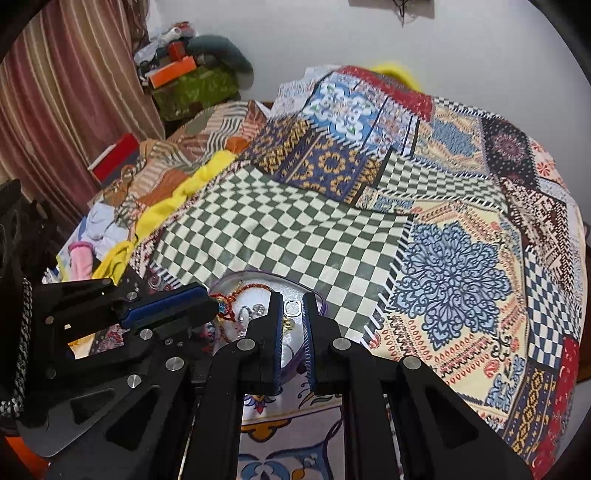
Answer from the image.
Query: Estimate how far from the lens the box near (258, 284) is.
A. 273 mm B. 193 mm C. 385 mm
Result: B.
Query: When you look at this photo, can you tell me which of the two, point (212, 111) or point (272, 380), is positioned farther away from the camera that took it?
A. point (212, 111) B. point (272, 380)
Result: A.
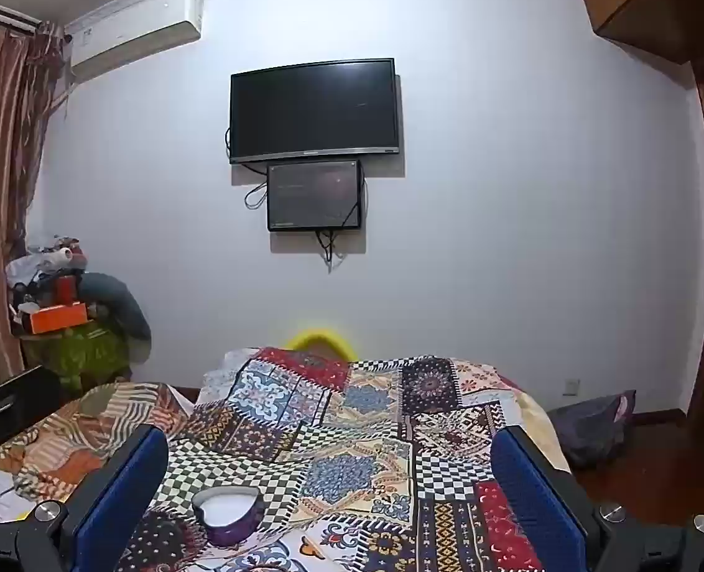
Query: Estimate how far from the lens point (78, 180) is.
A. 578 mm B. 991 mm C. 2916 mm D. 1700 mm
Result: D.
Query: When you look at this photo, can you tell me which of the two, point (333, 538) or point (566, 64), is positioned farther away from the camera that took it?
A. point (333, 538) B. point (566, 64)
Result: B.
